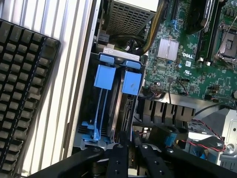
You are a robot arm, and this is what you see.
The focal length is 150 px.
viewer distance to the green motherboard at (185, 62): 33.6 cm
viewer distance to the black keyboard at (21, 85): 27.3 cm
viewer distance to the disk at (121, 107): 18.4 cm
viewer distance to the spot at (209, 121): 30.2 cm
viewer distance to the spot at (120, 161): 8.6 cm
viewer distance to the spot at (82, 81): 15.4 cm
